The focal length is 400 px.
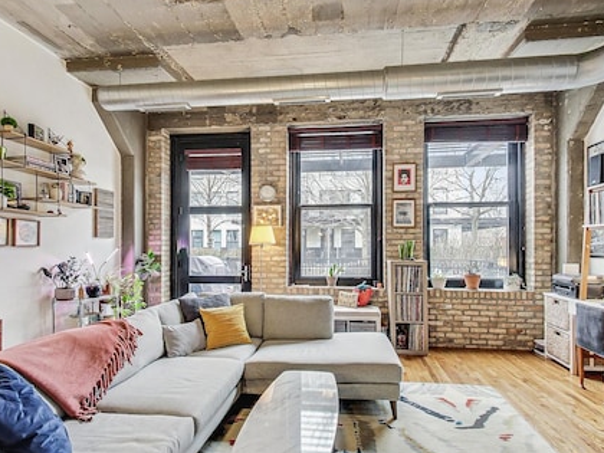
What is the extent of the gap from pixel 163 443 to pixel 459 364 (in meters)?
3.39

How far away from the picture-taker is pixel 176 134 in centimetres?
570

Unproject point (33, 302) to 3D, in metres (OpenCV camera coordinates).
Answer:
(-2.42, 0.70, 3.60)

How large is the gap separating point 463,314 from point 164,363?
11.7 ft

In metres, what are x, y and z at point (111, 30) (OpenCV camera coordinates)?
(-1.62, -1.65, 3.50)

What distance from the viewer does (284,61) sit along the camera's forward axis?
165 inches

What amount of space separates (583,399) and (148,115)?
18.8ft

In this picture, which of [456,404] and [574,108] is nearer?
[456,404]

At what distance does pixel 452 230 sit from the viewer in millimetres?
5150

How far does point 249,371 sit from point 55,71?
3463mm

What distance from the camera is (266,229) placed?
503cm

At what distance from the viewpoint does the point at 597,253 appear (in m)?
4.13

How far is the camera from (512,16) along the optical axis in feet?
10.6

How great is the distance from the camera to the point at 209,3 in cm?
306

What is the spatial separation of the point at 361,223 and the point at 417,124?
1.43 meters

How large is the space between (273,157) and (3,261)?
312 centimetres

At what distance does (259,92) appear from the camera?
13.6 feet

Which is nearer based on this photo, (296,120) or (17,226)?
(17,226)

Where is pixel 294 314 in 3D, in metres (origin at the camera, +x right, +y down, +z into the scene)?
(-0.07, 0.80, 3.55)

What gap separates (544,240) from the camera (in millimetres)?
4741

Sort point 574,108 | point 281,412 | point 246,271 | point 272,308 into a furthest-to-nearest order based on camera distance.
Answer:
point 246,271, point 574,108, point 272,308, point 281,412

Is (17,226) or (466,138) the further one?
(466,138)

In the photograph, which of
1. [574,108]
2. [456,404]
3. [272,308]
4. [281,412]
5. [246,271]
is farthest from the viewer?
[246,271]
